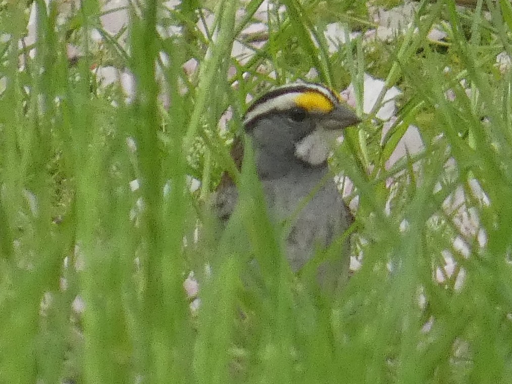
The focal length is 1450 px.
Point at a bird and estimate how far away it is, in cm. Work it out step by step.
Position in the image: (299, 173)
Edge pixels: (284, 86), (324, 289)
Size in the image = √((324 - 284)² + (289 - 86)²) = 207 px
Physical size ≈ 5.8 cm
Depth = focal length · physical size / size in the image = 1450 · 5.8 / 207 = 40.6 cm
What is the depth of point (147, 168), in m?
0.258
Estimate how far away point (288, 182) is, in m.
0.403
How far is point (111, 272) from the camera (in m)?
0.261
